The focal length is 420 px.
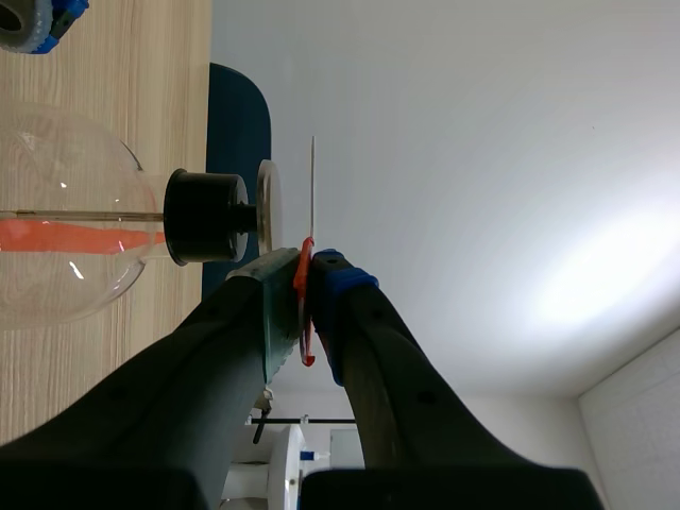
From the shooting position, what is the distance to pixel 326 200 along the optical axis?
4.536ft

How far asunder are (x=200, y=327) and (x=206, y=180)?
9.7 centimetres

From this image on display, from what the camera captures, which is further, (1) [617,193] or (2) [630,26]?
(1) [617,193]

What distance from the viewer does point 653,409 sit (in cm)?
207.5

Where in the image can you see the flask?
(64, 213)

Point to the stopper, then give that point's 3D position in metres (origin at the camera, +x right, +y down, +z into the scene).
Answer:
(207, 218), at (-0.054, -0.013, 0.161)

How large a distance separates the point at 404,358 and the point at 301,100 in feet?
3.744

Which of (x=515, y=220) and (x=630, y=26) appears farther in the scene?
(x=515, y=220)

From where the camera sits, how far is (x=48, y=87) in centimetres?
24.6

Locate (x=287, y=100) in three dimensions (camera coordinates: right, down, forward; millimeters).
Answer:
(-160, -413, 1124)

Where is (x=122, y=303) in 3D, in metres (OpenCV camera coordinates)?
(-0.187, 0.042, 0.344)

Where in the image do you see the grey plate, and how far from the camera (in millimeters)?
(269, 202), 157 millimeters

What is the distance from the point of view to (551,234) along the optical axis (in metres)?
1.502

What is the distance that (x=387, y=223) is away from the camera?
1.466 m

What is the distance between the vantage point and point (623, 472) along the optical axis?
225.2cm

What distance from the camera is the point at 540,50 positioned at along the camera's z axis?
1022 millimetres

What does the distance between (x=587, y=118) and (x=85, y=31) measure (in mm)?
1248

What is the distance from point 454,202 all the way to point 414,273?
15.26 inches

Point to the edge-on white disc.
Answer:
(313, 181)

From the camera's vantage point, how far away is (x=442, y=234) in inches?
59.13

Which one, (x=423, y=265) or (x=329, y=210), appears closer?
(x=329, y=210)
